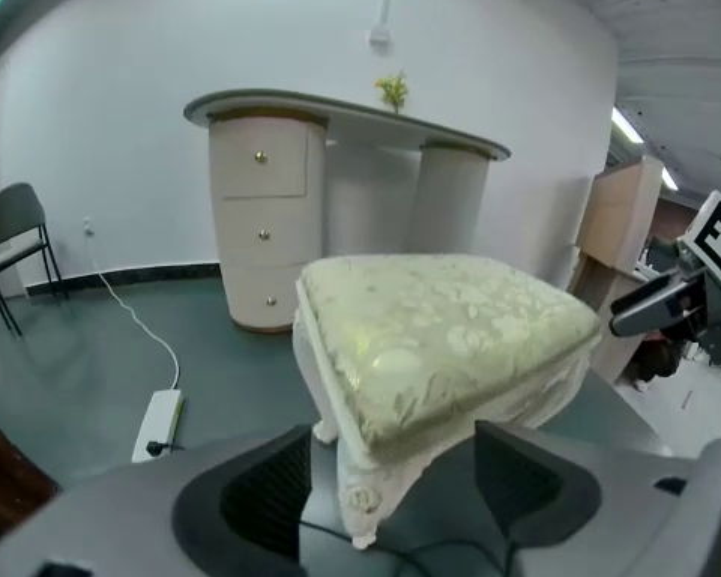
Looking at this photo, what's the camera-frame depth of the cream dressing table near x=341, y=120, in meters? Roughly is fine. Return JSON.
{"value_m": 0.66}

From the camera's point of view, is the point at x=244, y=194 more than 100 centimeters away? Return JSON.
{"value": false}

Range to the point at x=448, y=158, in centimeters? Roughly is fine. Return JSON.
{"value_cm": 76}

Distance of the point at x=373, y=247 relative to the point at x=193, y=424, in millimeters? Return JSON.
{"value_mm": 1138}

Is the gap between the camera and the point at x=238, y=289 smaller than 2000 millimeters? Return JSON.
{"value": true}

